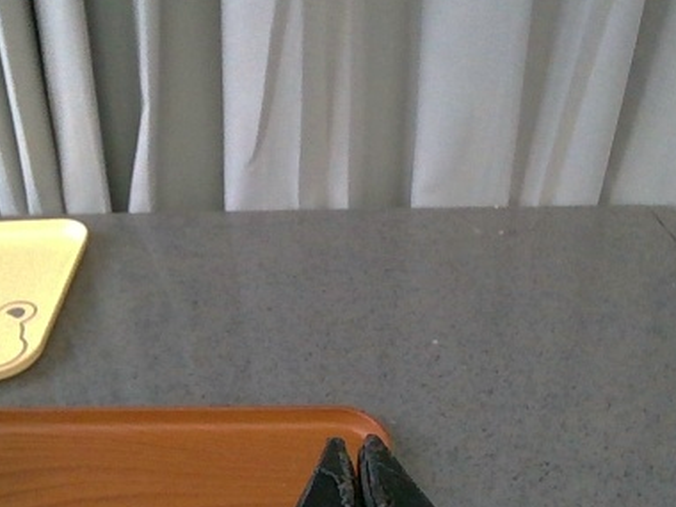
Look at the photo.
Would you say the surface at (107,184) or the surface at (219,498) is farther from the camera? The surface at (107,184)
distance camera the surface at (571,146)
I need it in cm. About 67.0 centimeters
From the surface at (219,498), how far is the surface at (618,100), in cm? About 48.4 centimeters
